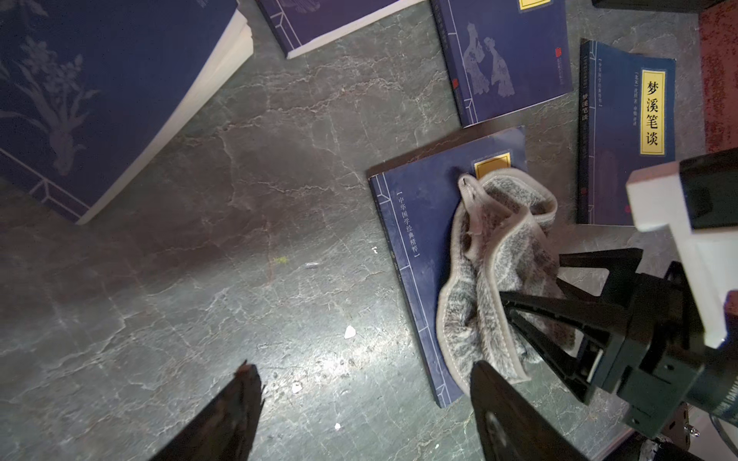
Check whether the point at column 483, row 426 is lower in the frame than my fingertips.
yes
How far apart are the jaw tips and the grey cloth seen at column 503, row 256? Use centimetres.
15.9
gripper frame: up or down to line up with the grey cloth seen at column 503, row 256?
down
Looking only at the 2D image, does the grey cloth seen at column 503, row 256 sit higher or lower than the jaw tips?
higher
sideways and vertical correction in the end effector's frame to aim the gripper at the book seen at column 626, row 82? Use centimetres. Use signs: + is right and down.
30.0, -9.5
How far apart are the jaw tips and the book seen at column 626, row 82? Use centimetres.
41.7
